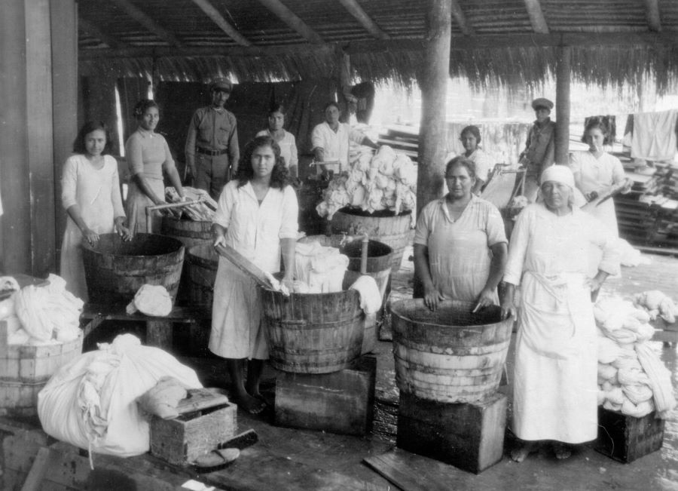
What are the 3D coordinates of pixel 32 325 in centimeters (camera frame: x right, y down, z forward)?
(-195, 51, 469)

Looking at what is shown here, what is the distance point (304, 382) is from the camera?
4992 mm

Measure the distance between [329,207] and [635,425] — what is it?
3.95m

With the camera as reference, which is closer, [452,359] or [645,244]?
[452,359]

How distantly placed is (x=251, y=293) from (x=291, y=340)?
2.02 feet

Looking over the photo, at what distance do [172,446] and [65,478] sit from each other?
2.48 ft

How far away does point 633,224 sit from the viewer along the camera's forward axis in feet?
42.7

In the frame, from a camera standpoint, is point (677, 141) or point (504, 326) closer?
point (504, 326)

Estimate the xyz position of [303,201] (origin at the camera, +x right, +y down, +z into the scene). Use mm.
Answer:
(-408, -498, 8398)

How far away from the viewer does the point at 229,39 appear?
12.6 m

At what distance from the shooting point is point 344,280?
552cm

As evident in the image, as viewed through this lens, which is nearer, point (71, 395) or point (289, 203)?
point (71, 395)

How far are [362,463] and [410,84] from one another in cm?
803

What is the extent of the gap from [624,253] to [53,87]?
17.4 feet

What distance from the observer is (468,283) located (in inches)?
199

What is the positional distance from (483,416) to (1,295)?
3335mm

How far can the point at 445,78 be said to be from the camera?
6137 mm

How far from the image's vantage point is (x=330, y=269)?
5.17 m

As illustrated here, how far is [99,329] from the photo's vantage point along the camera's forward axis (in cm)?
630

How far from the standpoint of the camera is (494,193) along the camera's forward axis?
10875mm

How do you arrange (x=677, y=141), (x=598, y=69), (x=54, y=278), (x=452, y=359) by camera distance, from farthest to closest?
(x=677, y=141) → (x=598, y=69) → (x=54, y=278) → (x=452, y=359)

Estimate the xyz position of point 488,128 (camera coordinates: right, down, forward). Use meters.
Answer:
(2.86, -2.23, 14.06)

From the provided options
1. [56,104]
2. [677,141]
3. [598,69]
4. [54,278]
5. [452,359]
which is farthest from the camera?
[677,141]
